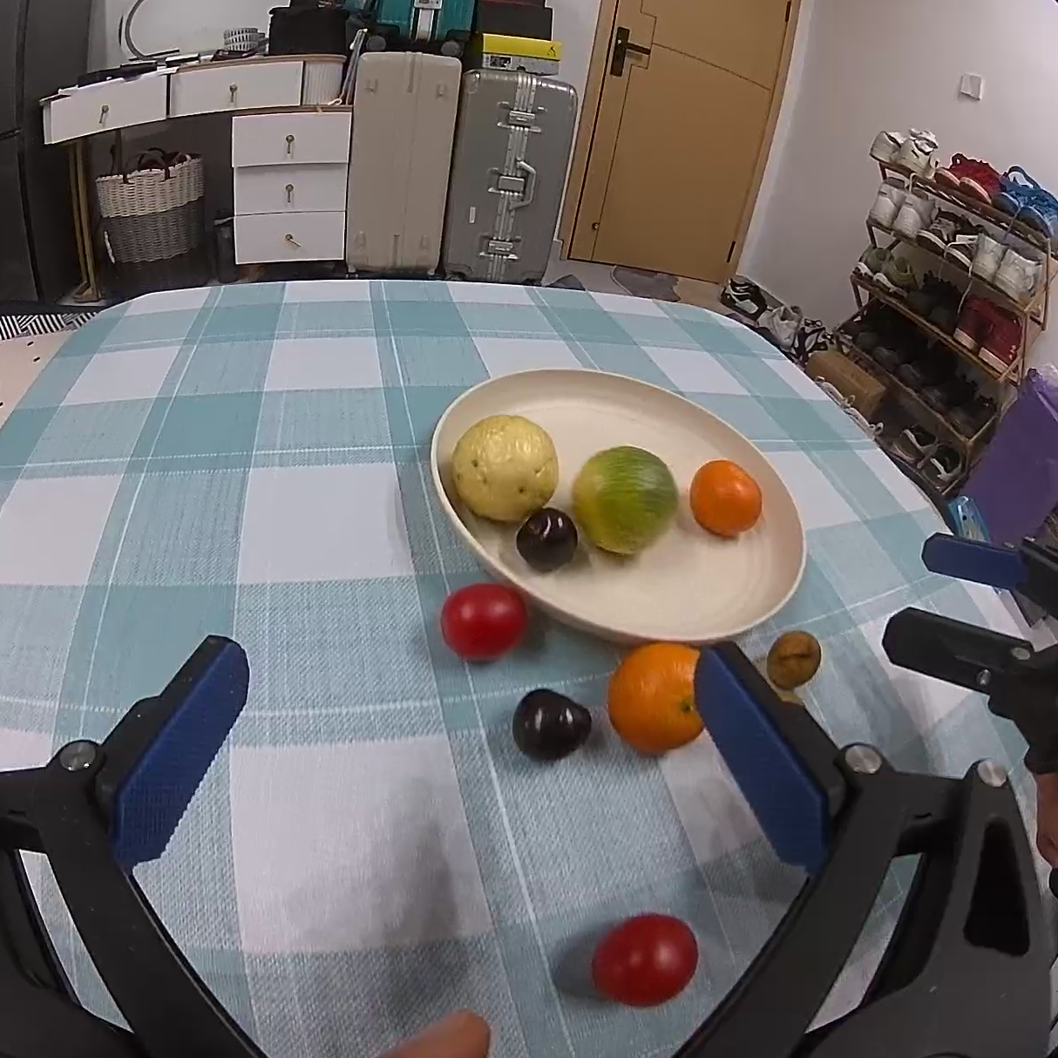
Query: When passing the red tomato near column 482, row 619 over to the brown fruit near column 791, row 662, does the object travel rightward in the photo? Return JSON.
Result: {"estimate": "yes"}
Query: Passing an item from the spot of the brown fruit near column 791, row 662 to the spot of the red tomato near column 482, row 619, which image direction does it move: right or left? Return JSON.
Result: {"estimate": "left"}
